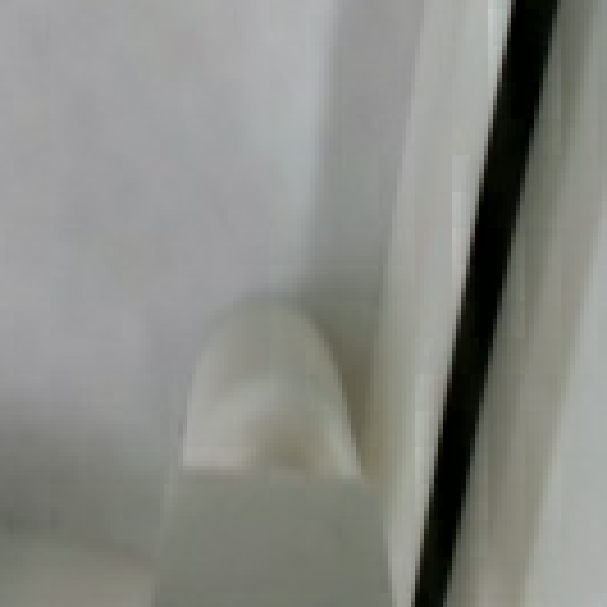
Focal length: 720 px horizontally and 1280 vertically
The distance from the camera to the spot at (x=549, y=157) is 13 cm.
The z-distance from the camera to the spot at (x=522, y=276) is 14 cm.
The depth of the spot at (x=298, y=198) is 14 cm.
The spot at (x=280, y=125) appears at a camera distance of 14 cm.
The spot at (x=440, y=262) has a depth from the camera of 12 cm.
